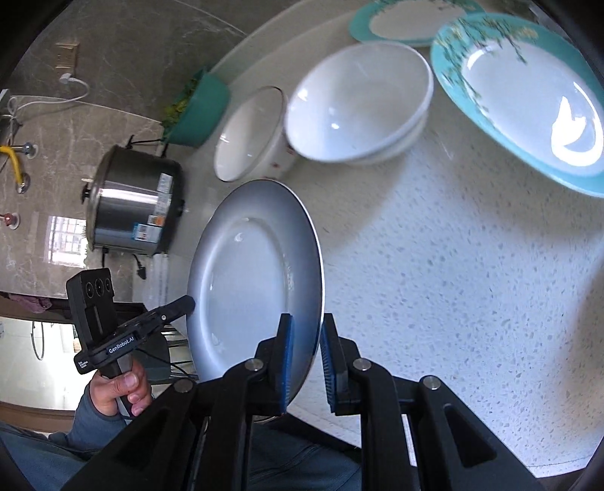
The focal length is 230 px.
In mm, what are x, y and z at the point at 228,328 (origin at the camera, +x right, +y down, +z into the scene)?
(-65, 58, 190)

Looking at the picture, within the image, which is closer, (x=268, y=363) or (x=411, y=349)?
(x=268, y=363)

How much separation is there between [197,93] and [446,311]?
0.484 m

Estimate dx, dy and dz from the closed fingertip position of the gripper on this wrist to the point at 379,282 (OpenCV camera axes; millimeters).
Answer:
(57, -21, 39)

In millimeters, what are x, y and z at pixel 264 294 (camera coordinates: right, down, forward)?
(-27, 23, 161)

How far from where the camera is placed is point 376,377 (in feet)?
0.225

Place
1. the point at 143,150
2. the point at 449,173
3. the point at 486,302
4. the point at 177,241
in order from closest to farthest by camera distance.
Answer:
the point at 486,302 < the point at 449,173 < the point at 177,241 < the point at 143,150

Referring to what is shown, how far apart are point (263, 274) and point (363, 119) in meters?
0.167

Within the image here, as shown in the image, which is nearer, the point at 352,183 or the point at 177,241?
the point at 352,183

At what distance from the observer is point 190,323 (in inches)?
8.66

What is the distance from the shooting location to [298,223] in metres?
0.134

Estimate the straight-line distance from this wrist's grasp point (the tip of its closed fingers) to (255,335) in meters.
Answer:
0.054

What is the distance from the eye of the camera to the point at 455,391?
0.118 metres

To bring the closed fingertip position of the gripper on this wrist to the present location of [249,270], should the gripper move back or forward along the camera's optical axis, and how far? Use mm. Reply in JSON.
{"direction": "forward", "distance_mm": 46}

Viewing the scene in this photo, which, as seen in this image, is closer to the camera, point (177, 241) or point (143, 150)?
point (177, 241)

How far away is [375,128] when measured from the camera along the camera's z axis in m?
0.177

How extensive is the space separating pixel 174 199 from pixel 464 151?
0.491 meters

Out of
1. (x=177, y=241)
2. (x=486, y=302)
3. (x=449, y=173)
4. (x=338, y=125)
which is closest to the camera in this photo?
(x=486, y=302)

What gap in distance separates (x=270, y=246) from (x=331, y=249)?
0.061 m

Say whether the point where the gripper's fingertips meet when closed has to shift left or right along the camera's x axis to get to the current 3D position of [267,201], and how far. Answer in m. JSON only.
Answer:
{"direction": "left", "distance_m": 0.026}

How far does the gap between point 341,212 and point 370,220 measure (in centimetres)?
2.9

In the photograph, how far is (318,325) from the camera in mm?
116

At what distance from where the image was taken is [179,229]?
42.5 cm

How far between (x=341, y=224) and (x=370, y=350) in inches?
4.18

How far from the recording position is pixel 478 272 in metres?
0.122

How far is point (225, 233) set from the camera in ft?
0.655

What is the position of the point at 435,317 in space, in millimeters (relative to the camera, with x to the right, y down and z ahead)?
(92, 39, 139)
